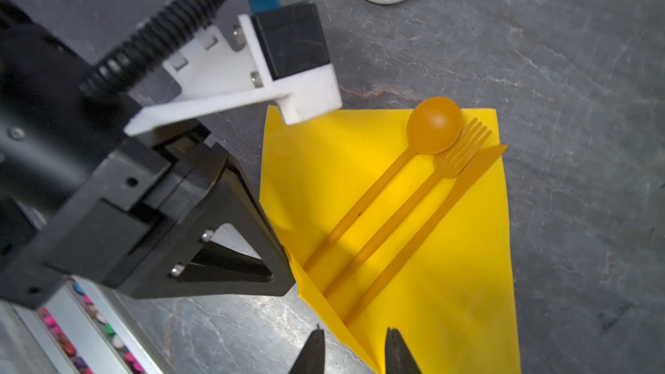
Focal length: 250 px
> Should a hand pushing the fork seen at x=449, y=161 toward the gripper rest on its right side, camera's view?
Yes.
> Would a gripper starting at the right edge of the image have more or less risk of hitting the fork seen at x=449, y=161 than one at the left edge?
More.
